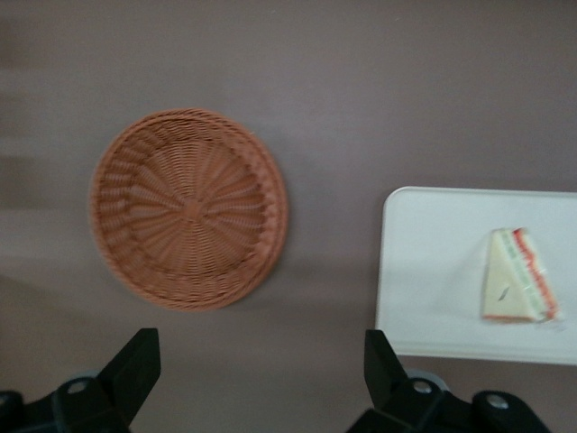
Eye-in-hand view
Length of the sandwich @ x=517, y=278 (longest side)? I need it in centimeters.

Around 14.7 cm, longest side.

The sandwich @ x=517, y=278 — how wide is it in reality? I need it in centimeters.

Around 9.1 cm across.

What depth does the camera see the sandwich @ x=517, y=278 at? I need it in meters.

0.537 m, roughly.

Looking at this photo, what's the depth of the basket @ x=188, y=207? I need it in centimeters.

The camera is 54.5 cm from the basket @ x=188, y=207.

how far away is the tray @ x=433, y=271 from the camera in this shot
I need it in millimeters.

I'd estimate 544 mm.

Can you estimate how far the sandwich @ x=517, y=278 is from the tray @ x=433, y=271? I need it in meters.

Roughly 0.128 m in a straight line.

